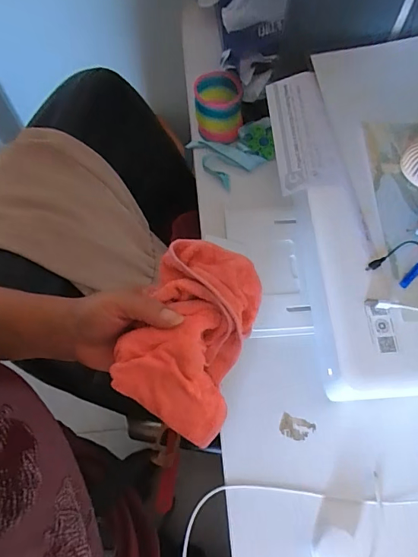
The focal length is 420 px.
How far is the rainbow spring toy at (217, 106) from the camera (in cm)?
74.0
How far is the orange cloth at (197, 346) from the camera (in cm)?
34.3
